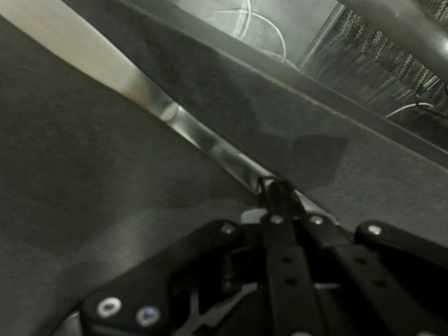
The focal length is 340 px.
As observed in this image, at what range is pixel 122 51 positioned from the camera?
12.7cm

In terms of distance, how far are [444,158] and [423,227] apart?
0.141 feet

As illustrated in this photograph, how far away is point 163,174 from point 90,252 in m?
0.070

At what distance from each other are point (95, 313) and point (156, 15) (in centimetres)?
9.8

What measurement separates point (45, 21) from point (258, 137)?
93 mm

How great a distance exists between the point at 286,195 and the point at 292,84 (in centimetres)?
4.7

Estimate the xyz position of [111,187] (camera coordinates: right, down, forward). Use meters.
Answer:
(-0.054, 0.010, 0.165)

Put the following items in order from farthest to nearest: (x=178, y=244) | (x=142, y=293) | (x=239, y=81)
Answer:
1. (x=239, y=81)
2. (x=178, y=244)
3. (x=142, y=293)

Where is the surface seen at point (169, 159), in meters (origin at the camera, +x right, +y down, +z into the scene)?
(-0.025, -0.004, 0.157)

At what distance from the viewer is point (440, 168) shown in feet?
0.570

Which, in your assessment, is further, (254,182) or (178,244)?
(254,182)

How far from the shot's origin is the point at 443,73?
242mm

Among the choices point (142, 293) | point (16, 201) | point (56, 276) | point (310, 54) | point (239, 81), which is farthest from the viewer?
point (310, 54)

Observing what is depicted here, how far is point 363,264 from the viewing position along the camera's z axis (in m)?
0.096

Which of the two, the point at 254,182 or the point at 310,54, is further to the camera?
the point at 310,54

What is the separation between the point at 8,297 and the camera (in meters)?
0.207

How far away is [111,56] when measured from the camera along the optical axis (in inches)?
5.02

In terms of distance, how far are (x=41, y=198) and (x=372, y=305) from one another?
0.496ft

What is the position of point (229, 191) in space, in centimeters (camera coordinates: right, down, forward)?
(0.3, 1.2, 17.1)

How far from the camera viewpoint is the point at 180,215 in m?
0.179

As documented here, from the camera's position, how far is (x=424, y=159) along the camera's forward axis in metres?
0.169

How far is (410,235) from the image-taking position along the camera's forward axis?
4.70 inches

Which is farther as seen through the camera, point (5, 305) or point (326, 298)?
point (5, 305)
